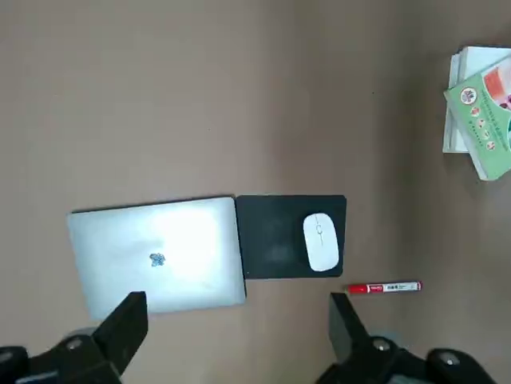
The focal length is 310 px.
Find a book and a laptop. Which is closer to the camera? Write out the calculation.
Book: at (480, 100), depth ≈ 52.3 cm
Laptop: at (174, 251), depth ≈ 57.5 cm
Compare the depths: 52.3 < 57.5
Closer to the camera: book
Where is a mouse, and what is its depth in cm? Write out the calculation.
Position in the image: (320, 235)
Edge pixels: (316, 213), (326, 269)
Span in the image = √((326 - 316)² + (269 - 213)²) = 57 px
Physical span ≈ 11.1 cm
Depth = focal length × physical span / span in the image = 310 × 11.1 / 57 = 60.4 cm
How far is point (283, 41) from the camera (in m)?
0.53
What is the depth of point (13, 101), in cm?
52.8
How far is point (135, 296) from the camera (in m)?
0.13
